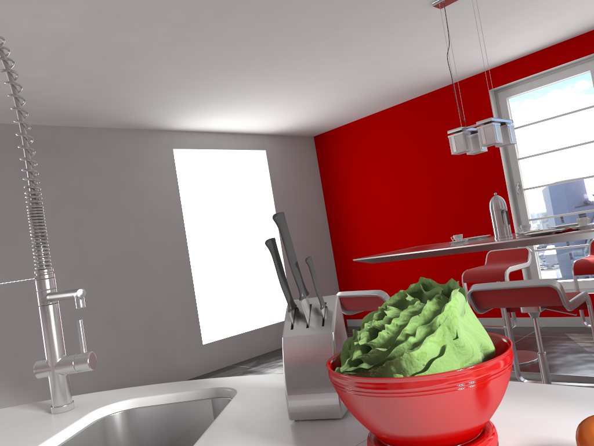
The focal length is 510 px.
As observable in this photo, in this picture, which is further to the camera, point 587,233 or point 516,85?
point 516,85

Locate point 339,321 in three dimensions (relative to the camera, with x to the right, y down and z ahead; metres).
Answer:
(0.07, 0.16, 0.85)

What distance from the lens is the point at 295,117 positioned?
581cm

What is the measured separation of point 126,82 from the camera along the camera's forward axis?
394cm

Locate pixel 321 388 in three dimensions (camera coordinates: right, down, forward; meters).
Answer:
(0.04, 0.26, 0.80)

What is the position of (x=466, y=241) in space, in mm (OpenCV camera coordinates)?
(1154, 124, 3499)

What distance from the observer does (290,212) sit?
6.53 metres

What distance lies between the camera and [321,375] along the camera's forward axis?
2.62 ft

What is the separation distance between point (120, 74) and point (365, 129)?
339 cm

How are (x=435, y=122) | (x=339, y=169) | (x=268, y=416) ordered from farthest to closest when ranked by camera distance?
1. (x=339, y=169)
2. (x=435, y=122)
3. (x=268, y=416)

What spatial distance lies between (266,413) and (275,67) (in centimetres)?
362

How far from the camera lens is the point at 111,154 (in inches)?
198

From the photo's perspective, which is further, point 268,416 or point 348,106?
point 348,106

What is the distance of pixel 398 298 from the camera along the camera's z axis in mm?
699

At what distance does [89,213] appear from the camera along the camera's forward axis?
4800 mm

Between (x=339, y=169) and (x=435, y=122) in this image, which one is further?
(x=339, y=169)

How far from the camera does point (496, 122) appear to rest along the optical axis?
3174 millimetres

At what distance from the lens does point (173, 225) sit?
5379 millimetres

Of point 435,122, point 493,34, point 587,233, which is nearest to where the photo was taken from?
point 587,233

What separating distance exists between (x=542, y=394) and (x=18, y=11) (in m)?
2.98

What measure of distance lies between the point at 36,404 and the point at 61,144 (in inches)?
157

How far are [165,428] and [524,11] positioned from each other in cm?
390

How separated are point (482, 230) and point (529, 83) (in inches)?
59.8
